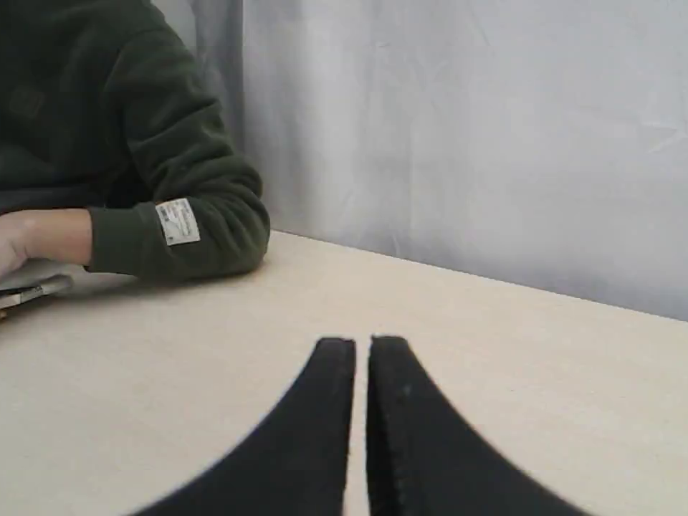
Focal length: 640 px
Camera-wise, pixel (608, 367) or the dark green sleeve at (178, 228), which is closer?
Pixel (608, 367)
What's the distance from my viewpoint to pixel (363, 138)? No need to be exact. Spell it out.
Eighty-one centimetres
Does pixel (340, 355) appear deeper in the image than the paintbrush at (38, 288)?
No
Which object has the greater depth, pixel (562, 386) or the grey-white curtain at (536, 142)?
The grey-white curtain at (536, 142)
How far away from the viewer does pixel (373, 178) sit? No need to be exact. Spell it out.
Eighty-two centimetres
Estimate, in the real 3D scene, the distance from the dark green sleeve at (178, 228) to the paintbrush at (38, 288). No need to be exact. Spell it out.
Seventeen centimetres
Tell me how far into the scene pixel (536, 381) sits, measured from the camera. No need to be exact. Spell it out.
Fifty-five centimetres
What is the depth value of pixel (587, 410)? No need to be exact. Spell it out.
Fifty-one centimetres
